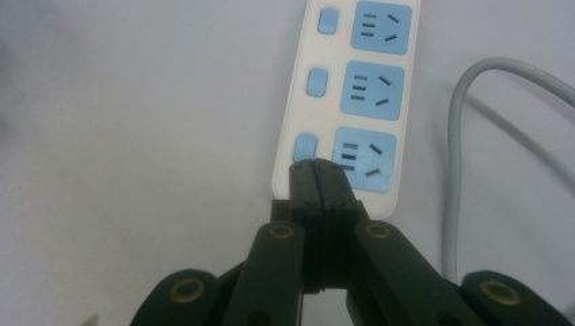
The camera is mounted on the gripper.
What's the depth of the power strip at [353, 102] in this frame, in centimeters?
Estimated at 17.3 cm.

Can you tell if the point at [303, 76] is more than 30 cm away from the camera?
nope

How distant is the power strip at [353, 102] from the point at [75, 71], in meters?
The distance is about 0.207 m.

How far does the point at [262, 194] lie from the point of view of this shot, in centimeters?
19.5 cm from the camera.

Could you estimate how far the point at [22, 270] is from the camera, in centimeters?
About 19.5 cm from the camera.

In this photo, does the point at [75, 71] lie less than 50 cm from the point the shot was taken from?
yep

